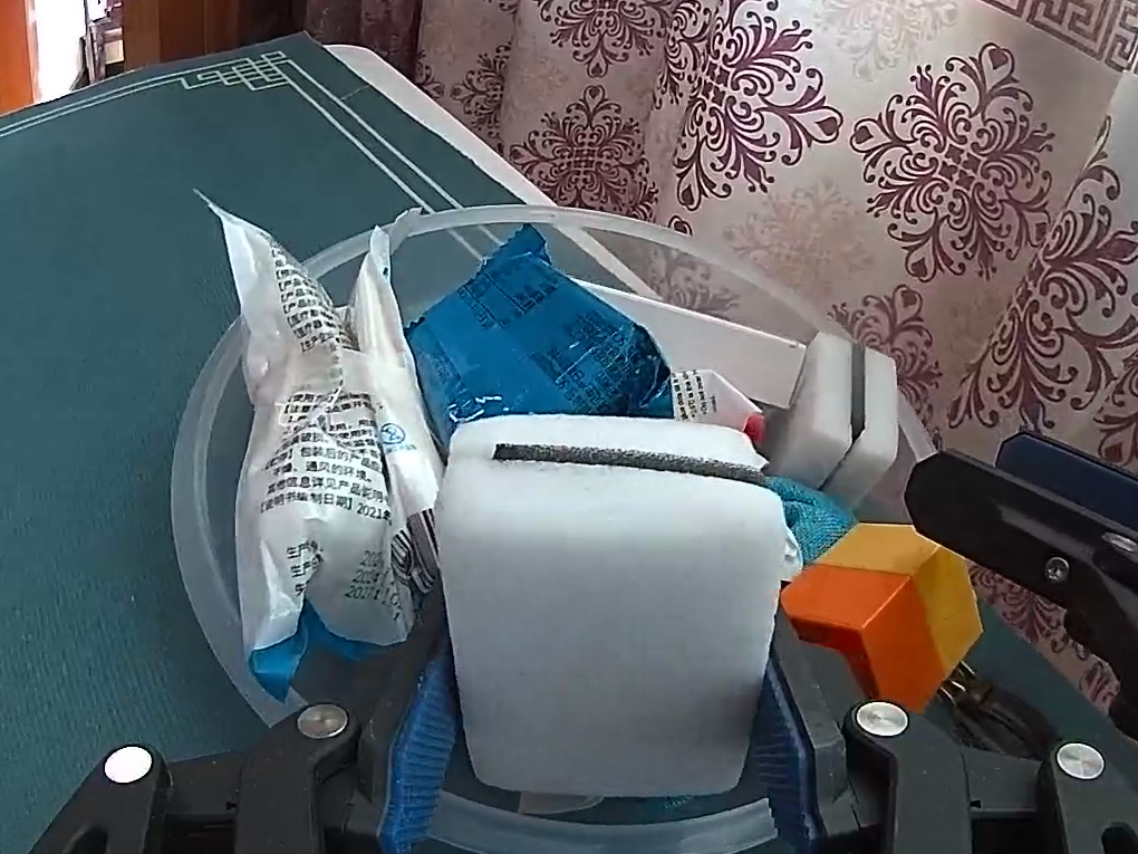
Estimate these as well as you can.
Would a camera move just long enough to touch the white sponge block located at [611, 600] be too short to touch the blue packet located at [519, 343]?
yes
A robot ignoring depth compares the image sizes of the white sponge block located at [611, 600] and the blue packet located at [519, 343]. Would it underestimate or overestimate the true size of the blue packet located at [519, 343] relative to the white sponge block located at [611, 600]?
underestimate
